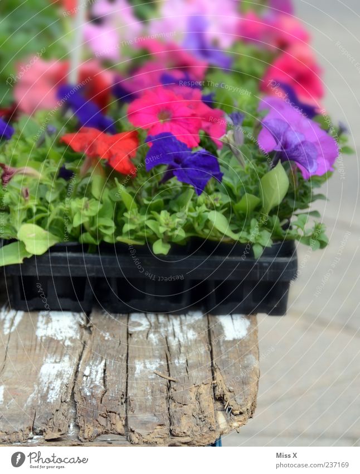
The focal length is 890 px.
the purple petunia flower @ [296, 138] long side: 0.077 m
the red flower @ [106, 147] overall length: 0.061 m
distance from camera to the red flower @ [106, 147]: 0.714 m
